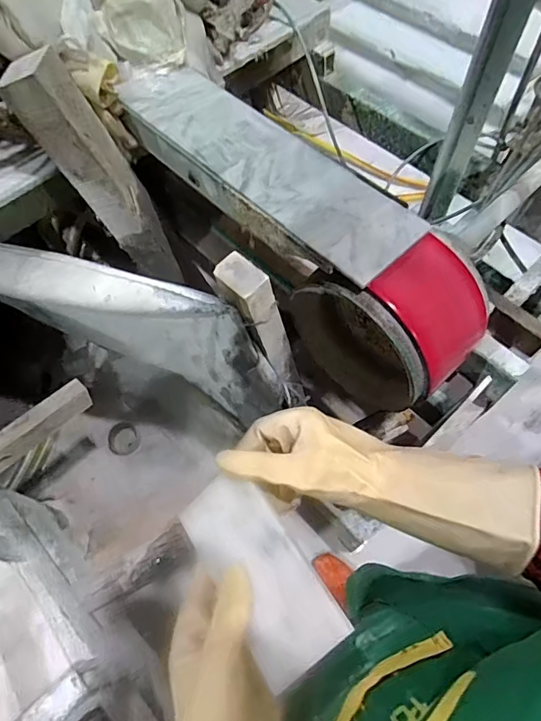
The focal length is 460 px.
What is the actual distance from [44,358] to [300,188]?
41.26 inches

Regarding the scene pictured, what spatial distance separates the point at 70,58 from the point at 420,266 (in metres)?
0.652

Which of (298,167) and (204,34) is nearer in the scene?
(298,167)

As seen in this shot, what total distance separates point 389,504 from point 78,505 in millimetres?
1143

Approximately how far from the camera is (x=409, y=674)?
0.300 metres

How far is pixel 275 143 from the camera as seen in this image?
2.465 feet

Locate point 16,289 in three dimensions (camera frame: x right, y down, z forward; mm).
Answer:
(-448, -125, 811)

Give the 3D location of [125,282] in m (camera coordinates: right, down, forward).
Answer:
(-0.240, -0.130, 0.761)

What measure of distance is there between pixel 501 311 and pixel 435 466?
732 millimetres

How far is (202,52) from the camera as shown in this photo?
2.977 feet

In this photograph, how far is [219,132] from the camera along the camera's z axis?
2.511ft

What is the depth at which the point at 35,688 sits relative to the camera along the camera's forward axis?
0.715 metres

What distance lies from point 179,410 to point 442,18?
2.305 m

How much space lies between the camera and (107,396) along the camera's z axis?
1383 millimetres

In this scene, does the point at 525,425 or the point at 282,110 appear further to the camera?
the point at 282,110

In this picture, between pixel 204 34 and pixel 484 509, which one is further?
pixel 204 34

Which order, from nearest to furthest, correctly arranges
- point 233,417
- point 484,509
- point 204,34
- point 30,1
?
point 484,509 < point 30,1 < point 204,34 < point 233,417

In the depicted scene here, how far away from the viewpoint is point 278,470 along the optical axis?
0.358 meters

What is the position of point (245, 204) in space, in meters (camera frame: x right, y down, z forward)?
(-0.038, -0.239, 0.703)

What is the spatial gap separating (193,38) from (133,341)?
2.028 feet

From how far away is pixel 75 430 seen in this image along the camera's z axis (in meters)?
1.313

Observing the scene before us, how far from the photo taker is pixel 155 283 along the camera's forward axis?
75.5 cm

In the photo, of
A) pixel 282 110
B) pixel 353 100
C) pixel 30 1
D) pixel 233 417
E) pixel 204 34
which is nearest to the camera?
pixel 30 1
